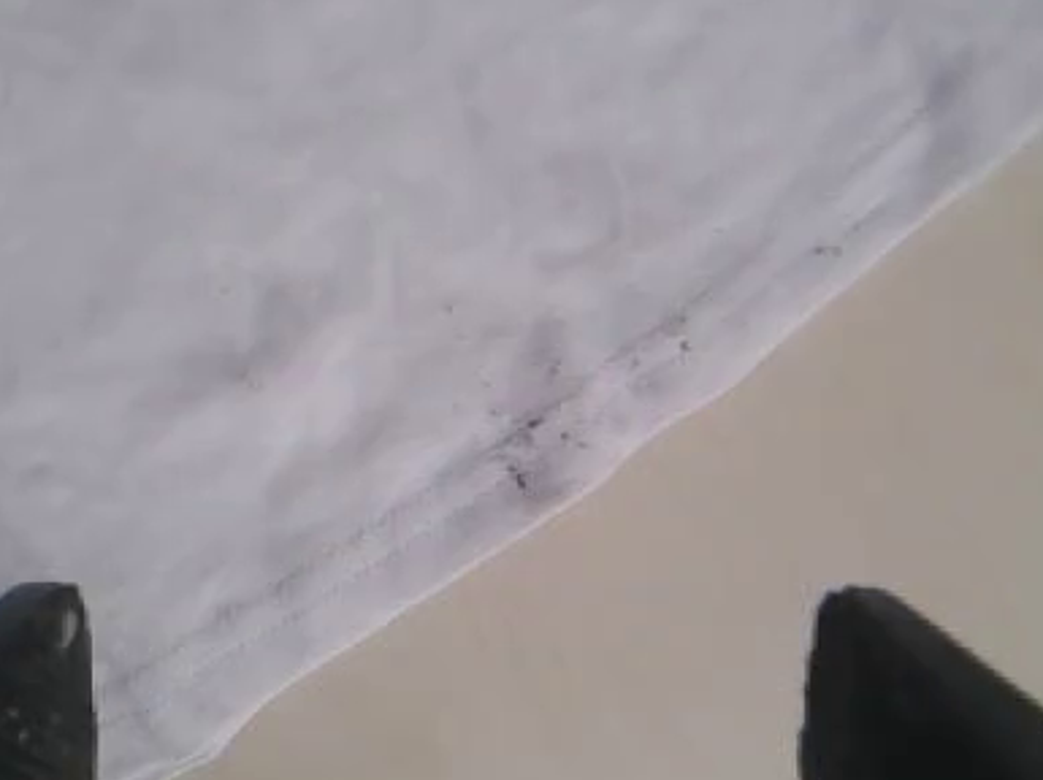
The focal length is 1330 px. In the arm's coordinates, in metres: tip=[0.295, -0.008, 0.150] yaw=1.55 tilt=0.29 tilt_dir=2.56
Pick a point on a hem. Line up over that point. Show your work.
Hem: at (535, 431)
Going straight down, the gripper lands at: (305, 373)
Gap right in the picture: about 0.050 m
Gap up in the picture: about -0.013 m
Picture right, in the arm's axes = (cos(yaw), sin(yaw)) = (cos(1.55), sin(1.55)) = (0.021, 1.000)
Picture up, in the arm's axes = (-sin(yaw), cos(yaw)) = (-1.000, 0.021)
Move = gap right * picture right + gap up * picture up = 0.050 * (0.021, 1.000) + (-0.013) * (-1.000, 0.021) = (0.014, 0.050) m
New position = tip + move = (0.295, -0.008) + (0.014, 0.050) = (0.309, 0.042) m
Length of the move = sqrt(0.014^2 + 0.050^2) = 0.052 m
Already lined up (within 0.02 m)? 0.052 >= 0.02, so no
